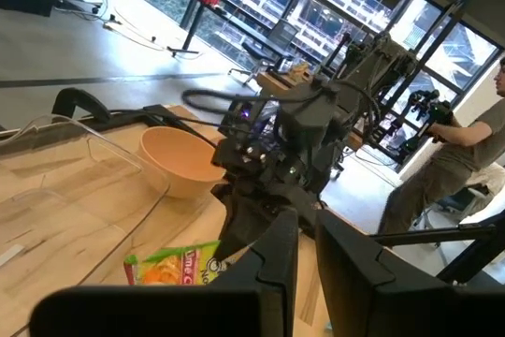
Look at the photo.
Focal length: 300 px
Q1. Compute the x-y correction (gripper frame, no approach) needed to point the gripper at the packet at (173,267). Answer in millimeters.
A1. To center the packet at (173,267) on the tool axis, the gripper moves 142 mm left and 177 mm down.

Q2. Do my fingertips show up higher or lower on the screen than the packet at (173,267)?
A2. In the camera image, the fingertips appear higher than the packet at (173,267).

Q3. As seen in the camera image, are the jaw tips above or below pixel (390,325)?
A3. In the camera image, the jaw tips are above pixel (390,325).

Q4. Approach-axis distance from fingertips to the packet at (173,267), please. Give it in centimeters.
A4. The forward offset of the packet at (173,267) from the gripper's fingertips along the approach axis is 20.6 cm.

